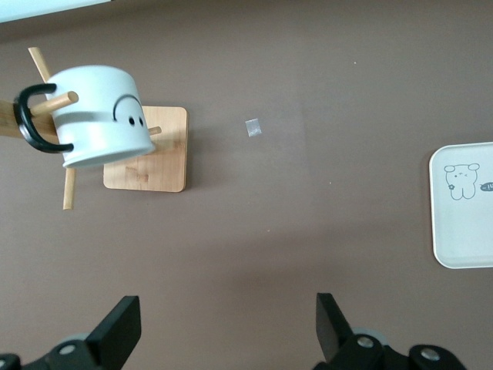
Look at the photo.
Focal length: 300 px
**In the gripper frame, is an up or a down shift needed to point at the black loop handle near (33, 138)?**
up

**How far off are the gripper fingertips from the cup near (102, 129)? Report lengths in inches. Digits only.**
9.0

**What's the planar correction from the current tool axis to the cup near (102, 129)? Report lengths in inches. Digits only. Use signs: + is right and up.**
(-5.4, 4.3)

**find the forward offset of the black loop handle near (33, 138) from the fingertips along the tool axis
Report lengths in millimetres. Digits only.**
106

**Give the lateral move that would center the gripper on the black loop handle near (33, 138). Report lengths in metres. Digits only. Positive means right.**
-0.180

